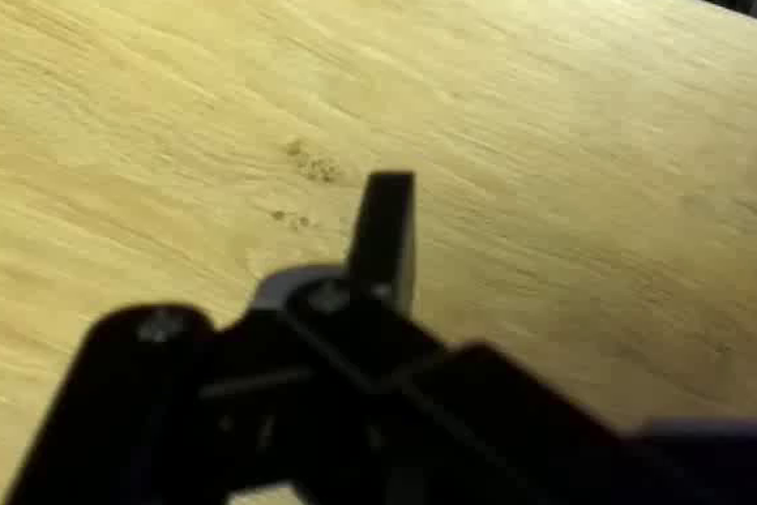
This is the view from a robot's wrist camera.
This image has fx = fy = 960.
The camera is 0.387 meters above the table.
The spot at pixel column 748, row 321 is 0.000 meters above the table.
